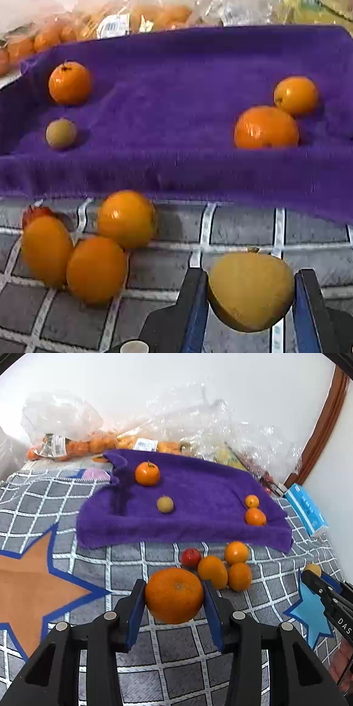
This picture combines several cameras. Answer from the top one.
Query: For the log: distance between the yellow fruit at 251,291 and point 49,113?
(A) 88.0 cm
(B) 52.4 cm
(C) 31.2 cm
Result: C
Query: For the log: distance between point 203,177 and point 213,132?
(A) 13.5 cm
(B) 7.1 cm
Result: B
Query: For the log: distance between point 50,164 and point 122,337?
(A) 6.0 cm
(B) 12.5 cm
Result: B
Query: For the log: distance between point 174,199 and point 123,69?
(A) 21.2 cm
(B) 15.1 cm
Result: A
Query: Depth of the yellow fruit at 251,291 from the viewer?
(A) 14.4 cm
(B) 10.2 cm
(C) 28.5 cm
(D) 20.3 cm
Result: B
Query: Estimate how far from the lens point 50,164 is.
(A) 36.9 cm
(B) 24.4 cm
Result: B
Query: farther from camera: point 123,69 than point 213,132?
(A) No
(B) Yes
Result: B
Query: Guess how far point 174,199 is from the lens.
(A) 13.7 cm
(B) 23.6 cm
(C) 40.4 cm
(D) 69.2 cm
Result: B
